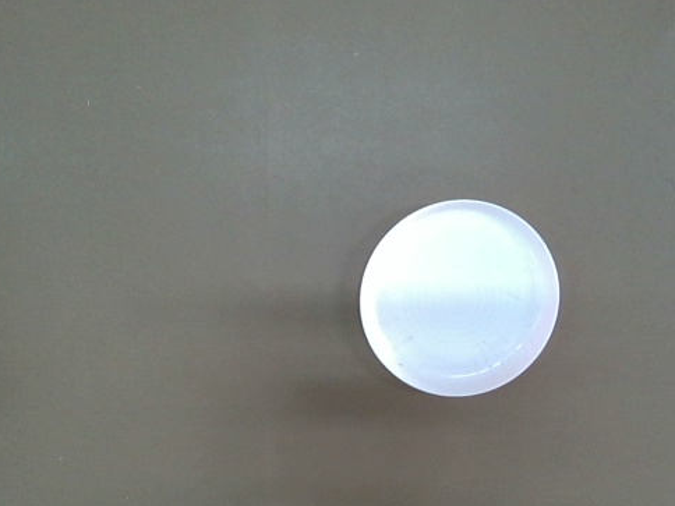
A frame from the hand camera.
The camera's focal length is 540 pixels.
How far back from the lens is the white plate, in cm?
I'd say 50.8 centimetres.
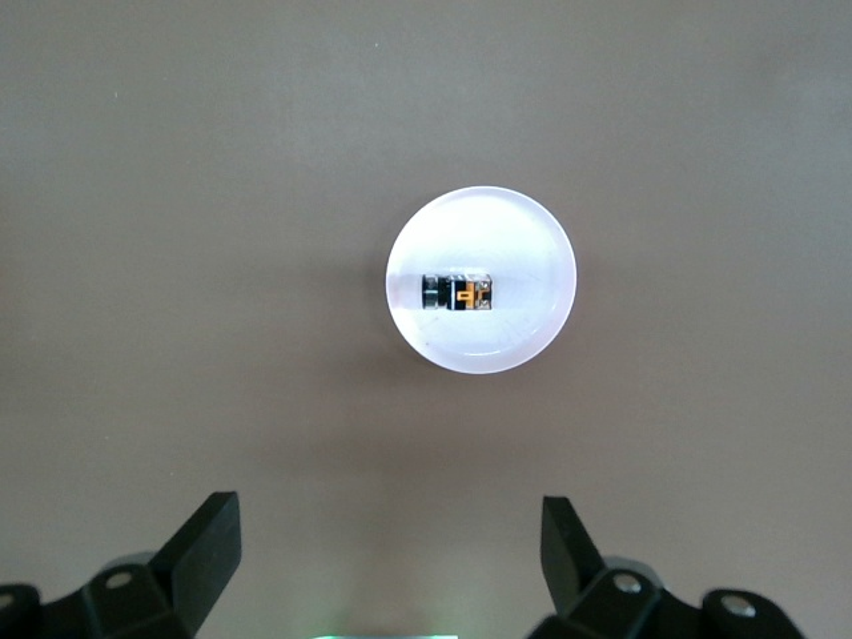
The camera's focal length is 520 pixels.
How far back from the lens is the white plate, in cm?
I'd say 49.6 centimetres.
